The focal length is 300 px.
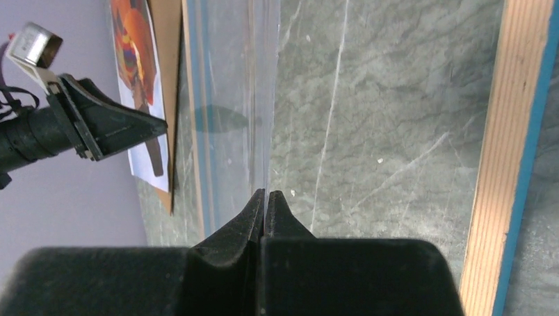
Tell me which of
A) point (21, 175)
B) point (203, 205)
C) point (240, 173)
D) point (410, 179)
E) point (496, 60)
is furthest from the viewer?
point (21, 175)

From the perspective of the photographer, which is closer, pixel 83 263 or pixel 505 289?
pixel 83 263

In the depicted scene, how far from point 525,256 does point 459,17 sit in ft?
0.400

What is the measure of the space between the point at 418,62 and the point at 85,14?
0.844m

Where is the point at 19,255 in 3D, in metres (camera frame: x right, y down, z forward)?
(-0.552, 0.208, 0.637)

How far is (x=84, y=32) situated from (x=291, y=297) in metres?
0.903

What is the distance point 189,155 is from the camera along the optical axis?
1.493 feet

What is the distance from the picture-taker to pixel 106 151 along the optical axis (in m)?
0.357

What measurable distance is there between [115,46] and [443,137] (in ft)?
2.401

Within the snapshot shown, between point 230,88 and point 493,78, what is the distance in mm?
248

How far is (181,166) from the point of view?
487mm

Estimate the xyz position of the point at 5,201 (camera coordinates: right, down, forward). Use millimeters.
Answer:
(-569, 89, 625)

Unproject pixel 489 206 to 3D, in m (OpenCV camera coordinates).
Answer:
(0.106, 0.025, 0.150)

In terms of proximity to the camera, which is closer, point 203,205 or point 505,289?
point 505,289

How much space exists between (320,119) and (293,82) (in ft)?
0.140

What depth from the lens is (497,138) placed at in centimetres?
14.4

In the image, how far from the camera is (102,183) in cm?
73.3

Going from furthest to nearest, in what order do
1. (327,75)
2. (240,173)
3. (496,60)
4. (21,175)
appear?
(21,175) → (240,173) → (327,75) → (496,60)

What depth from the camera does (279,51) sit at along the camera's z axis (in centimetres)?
25.9

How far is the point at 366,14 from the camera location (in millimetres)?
189

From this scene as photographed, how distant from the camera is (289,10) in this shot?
9.52 inches

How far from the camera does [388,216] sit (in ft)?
0.656
